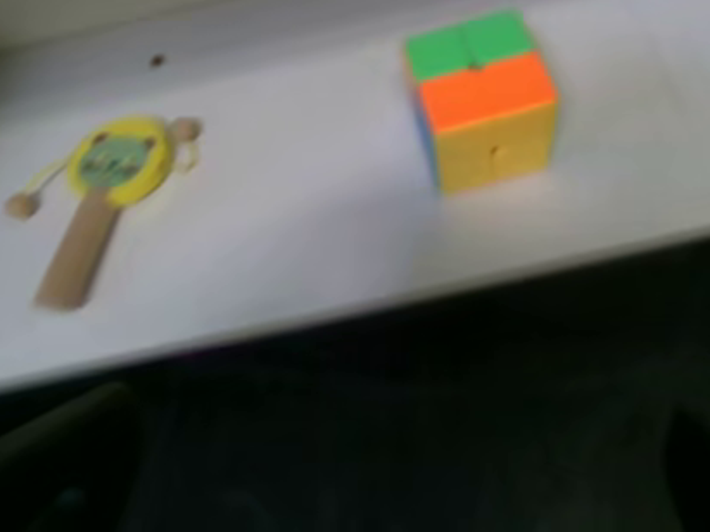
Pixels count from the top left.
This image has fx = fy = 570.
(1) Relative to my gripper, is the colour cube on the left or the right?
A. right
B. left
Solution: A
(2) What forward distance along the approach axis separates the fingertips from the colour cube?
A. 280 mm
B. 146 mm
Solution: B
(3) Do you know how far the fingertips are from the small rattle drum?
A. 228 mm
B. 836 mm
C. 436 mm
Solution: A
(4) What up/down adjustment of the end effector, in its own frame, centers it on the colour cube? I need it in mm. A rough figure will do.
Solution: 14 mm up
